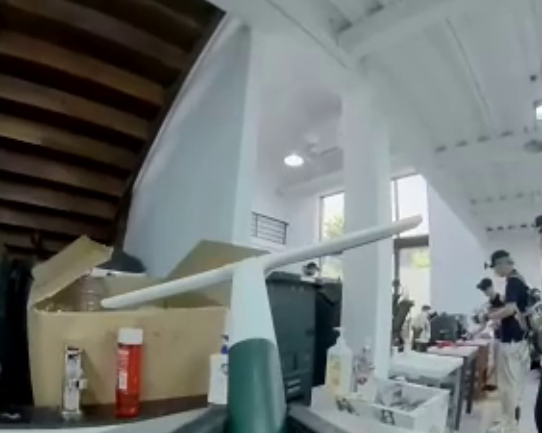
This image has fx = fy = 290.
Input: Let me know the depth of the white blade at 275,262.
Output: Approximately 0.16m.
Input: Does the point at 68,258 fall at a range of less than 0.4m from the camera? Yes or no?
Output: no
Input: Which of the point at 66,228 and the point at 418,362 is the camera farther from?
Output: The point at 66,228 is deeper.
